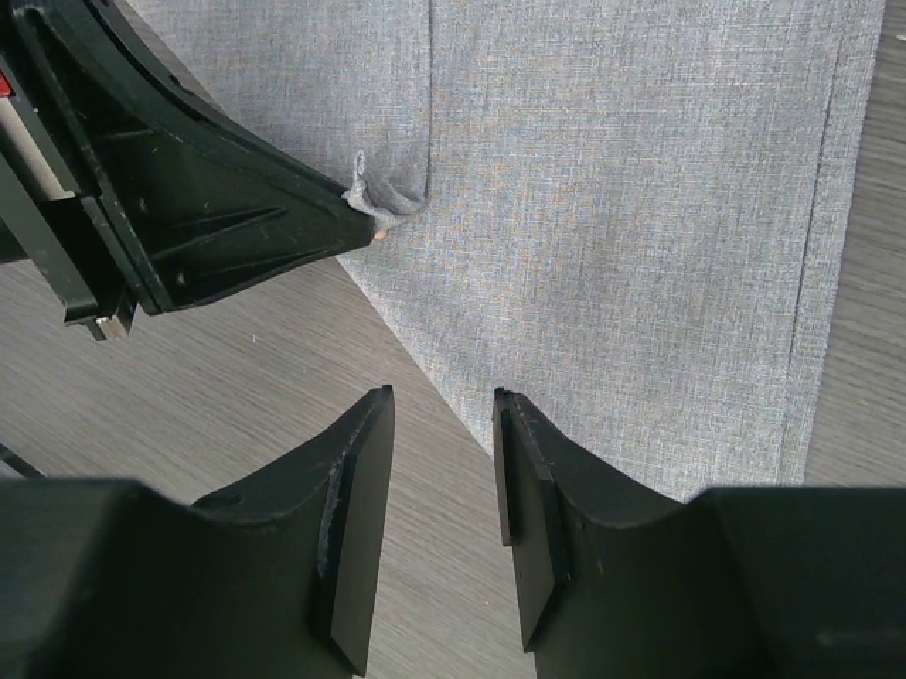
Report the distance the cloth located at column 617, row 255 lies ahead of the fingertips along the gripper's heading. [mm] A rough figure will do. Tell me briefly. Roughly 78mm ahead of the tips.
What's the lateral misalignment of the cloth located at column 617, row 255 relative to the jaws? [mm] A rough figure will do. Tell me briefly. It's 64mm to the right.
